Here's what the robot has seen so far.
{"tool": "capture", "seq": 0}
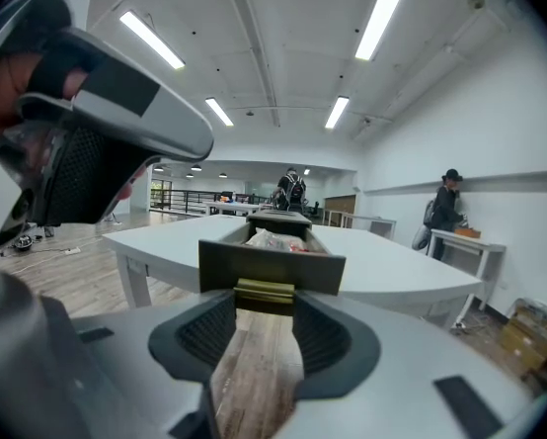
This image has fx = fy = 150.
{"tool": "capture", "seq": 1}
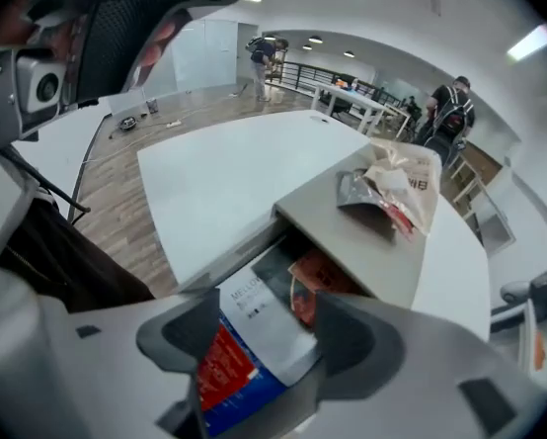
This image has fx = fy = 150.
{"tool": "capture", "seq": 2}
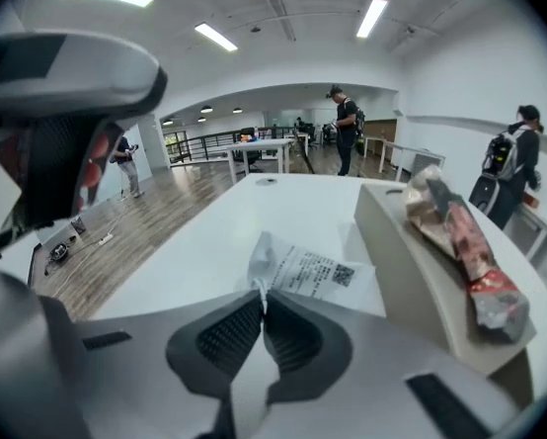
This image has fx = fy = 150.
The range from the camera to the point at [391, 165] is 3.54 m.
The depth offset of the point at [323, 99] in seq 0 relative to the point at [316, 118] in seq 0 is -0.80 m.
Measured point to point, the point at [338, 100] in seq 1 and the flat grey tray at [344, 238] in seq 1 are 2.97 m apart.
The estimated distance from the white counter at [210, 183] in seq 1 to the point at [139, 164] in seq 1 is 0.16 m.
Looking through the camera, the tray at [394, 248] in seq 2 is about 0.11 m away.
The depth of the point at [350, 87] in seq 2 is 3.88 m.
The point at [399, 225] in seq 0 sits 2.57 m from the camera.
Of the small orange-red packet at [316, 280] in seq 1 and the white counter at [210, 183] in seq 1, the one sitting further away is the white counter.
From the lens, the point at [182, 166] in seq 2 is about 4.72 m away.
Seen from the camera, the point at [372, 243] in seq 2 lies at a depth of 0.16 m.
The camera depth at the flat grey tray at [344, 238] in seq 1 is 0.09 m.
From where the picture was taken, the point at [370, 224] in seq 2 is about 0.17 m away.
